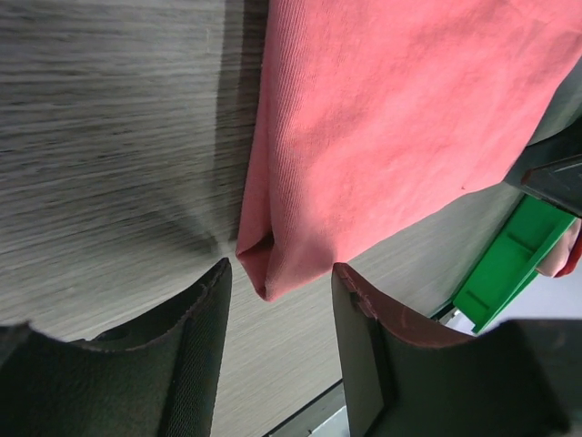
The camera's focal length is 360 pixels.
1. Which way should the gripper drift, right or left, to steer clear of the green tray located at (x=536, y=225)?
left
2. If the photo were mistakenly rotated 180 degrees and then flipped top-to-bottom, which side of centre would the green tray located at (x=536, y=225) be on, right or left?
left
3. Starting from the middle of the photo, should the arm slide left or right to touch the pink t-shirt located at (x=401, y=106)?
right
